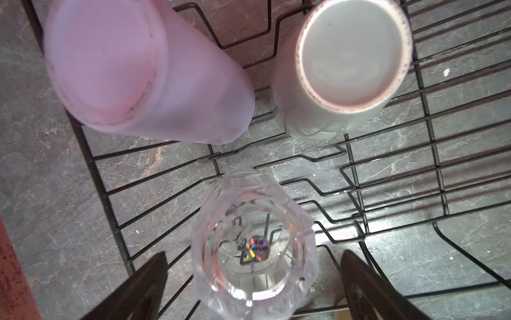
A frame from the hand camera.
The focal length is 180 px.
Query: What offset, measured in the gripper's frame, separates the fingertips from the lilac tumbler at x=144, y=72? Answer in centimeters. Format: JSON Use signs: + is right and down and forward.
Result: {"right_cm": -4.3, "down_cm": -8.4, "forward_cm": 1.6}
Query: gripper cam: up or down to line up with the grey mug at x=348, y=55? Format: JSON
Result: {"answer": "up"}
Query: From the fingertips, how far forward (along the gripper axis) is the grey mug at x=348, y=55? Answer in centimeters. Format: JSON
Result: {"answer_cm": 3.6}
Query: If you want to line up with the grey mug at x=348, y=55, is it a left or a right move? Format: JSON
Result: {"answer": "right"}
